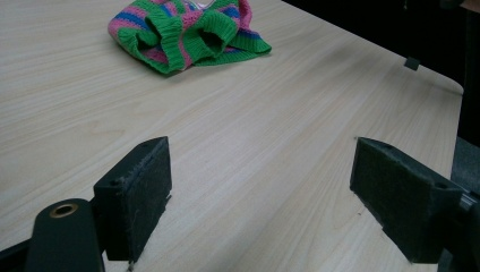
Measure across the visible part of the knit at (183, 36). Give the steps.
True span ≈ 17.4 cm
Endpoints: (112, 36), (259, 36)
Apparent span = 259 - 112 = 147 px
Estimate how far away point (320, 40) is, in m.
0.409
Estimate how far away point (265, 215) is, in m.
0.171
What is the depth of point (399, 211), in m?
0.075
